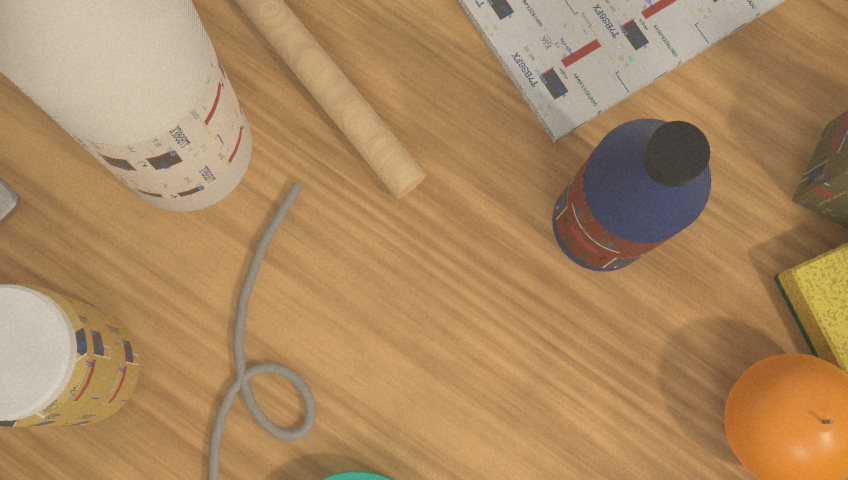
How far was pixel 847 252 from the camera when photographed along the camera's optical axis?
61.0 cm

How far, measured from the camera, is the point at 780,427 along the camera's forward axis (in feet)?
1.805

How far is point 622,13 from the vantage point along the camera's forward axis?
2.154ft

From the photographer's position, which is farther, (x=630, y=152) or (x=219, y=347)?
(x=219, y=347)

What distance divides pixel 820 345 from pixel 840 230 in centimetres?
8.4

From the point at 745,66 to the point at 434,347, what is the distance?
28.5 centimetres

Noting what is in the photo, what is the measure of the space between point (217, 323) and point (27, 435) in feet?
0.436

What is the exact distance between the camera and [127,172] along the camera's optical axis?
1.754ft

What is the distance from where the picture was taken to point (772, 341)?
0.629 metres

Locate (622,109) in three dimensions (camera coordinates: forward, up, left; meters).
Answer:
(0.654, 0.087, -0.133)

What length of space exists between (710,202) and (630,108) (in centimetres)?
8.2

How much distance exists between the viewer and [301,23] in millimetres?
637

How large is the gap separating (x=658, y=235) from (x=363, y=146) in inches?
7.94

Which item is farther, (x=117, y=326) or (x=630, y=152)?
(x=117, y=326)

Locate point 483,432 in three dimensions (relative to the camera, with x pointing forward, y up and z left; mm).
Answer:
(612, -120, -37)

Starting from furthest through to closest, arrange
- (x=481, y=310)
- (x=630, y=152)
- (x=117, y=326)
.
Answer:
(x=481, y=310)
(x=117, y=326)
(x=630, y=152)

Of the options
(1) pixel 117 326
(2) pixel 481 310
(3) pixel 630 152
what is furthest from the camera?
(2) pixel 481 310

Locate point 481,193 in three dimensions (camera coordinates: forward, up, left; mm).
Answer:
(640, 30, -38)

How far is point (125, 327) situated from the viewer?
60.3cm

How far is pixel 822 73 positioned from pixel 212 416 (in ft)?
1.519

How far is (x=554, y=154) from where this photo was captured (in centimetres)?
64.7

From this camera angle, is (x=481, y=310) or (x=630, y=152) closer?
(x=630, y=152)

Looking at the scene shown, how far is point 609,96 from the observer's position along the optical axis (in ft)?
2.118
